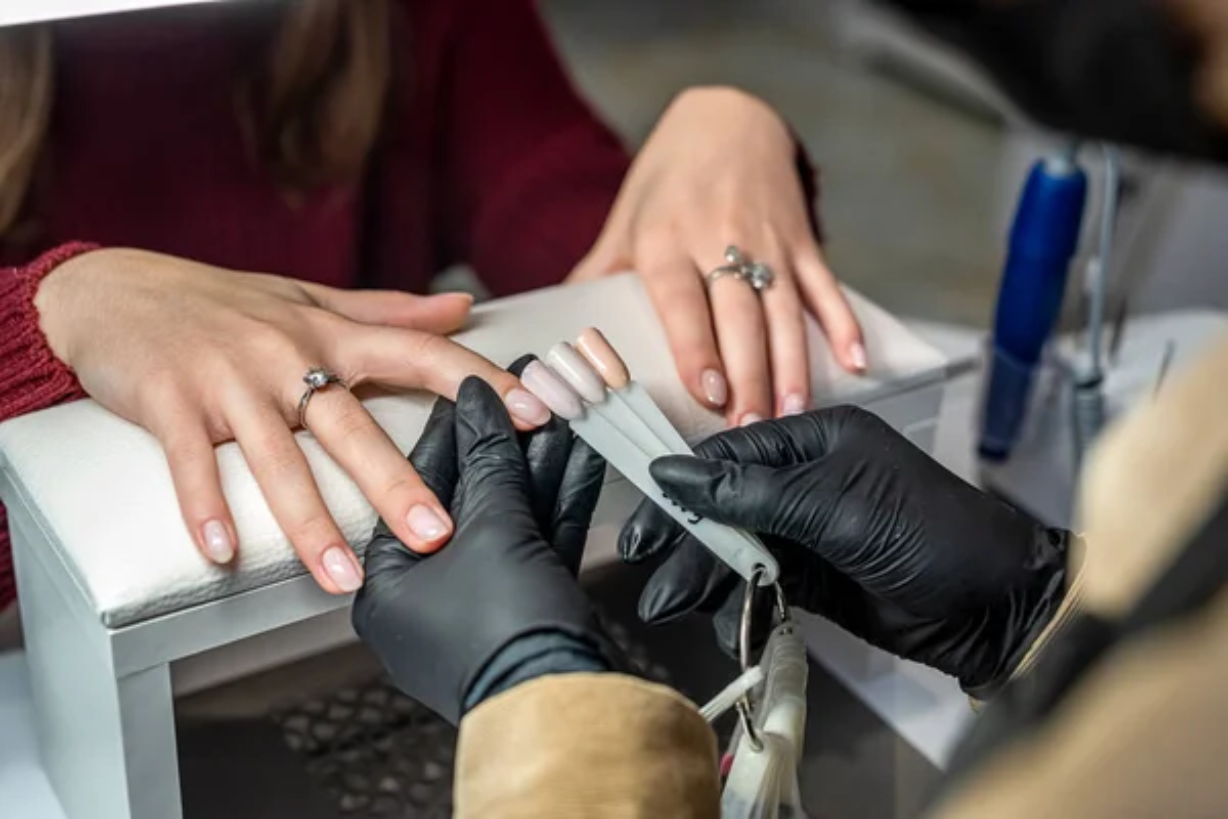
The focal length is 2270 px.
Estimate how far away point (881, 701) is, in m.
0.818
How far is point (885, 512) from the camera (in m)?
0.660
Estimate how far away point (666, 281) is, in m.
0.779
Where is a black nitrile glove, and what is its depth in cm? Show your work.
Location: (858, 543)
Opposite edges: (653, 478), (1059, 596)
Apparent size = √((1059 − 653)² + (596 − 478)²) = 423 px
Real size ≈ 12.5 cm
Depth = focal length × real size ÷ apparent size = 2270 × 12.5 ÷ 423 = 67.1 cm
